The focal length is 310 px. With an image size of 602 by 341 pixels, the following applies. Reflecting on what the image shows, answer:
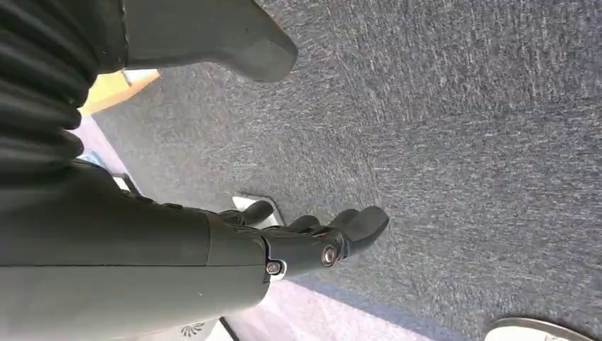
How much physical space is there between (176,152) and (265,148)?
2.642 ft

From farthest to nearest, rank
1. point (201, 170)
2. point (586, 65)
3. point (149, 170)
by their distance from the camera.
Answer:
point (149, 170) > point (201, 170) > point (586, 65)

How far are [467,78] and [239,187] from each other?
1100 millimetres

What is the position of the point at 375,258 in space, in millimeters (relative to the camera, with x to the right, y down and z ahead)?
(264, 306, 1097)

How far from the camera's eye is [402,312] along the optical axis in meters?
1.17

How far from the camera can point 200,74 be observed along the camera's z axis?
1.16m

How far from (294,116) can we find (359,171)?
0.26m

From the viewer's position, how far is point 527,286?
76.0 cm

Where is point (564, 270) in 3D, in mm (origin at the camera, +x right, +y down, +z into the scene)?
(587, 218, 680)

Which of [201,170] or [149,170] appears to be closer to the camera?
[201,170]

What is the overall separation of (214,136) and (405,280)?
3.132 ft

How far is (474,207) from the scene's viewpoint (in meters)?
0.74

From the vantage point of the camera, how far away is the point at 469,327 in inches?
38.08

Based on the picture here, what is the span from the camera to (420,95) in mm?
670

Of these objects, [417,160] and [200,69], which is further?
[200,69]

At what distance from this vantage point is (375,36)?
0.67m

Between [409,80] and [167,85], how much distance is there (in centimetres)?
110.8

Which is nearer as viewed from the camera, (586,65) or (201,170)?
(586,65)

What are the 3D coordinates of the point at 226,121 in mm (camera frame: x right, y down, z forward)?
(-302, -204, 1232)

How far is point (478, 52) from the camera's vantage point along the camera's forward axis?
55.7 centimetres

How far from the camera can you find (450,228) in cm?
81.6

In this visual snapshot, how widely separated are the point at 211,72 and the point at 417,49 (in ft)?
2.48

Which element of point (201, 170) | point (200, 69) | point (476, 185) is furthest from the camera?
point (201, 170)
